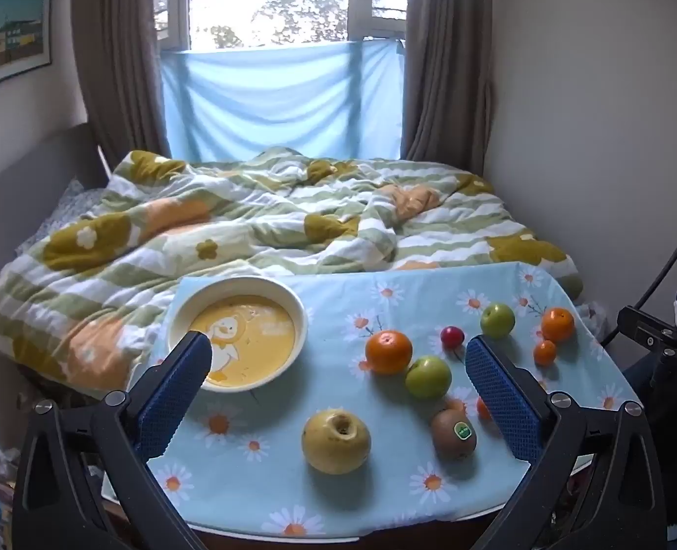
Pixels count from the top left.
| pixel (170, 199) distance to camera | 0.868 m |
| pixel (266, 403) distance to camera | 0.341 m |
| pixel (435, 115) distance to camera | 1.309 m |
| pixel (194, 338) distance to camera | 0.101 m |
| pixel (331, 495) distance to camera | 0.255 m |
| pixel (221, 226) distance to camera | 0.867 m |
